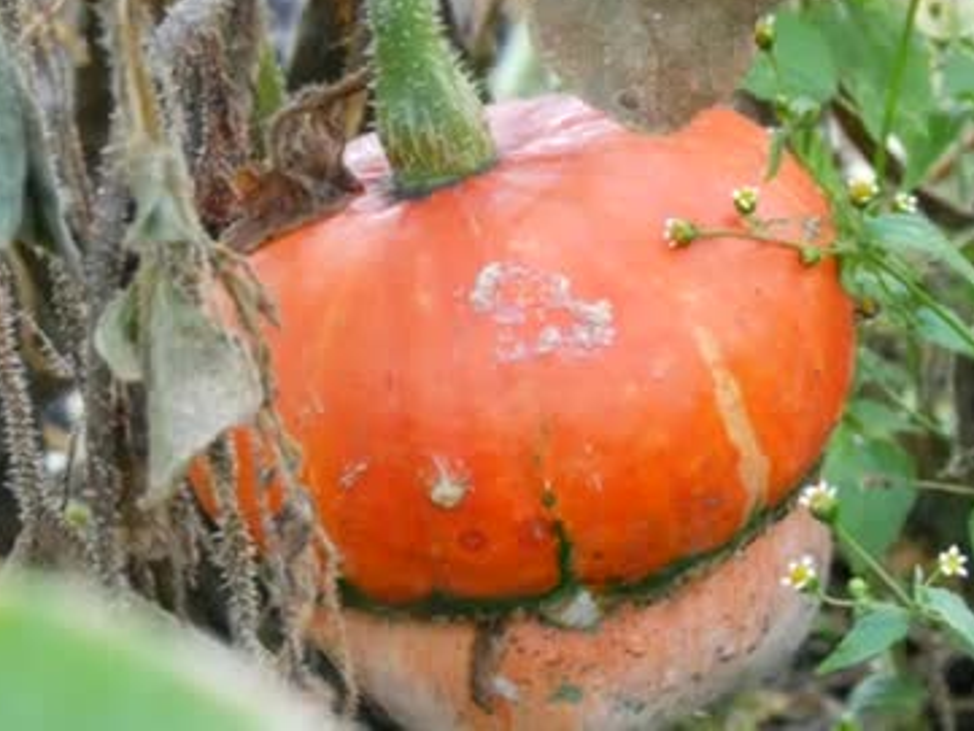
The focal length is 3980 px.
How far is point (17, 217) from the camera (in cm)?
92.0
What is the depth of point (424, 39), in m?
1.039
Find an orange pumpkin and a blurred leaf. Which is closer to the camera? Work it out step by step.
Orange pumpkin: at (557, 362), depth ~ 100.7 cm
Blurred leaf: at (190, 378), depth ~ 91.1 cm
Compare the depths: 91.1 < 100.7
Closer: blurred leaf
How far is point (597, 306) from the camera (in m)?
1.014
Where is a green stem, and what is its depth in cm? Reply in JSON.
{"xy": [905, 44], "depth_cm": 116.9}
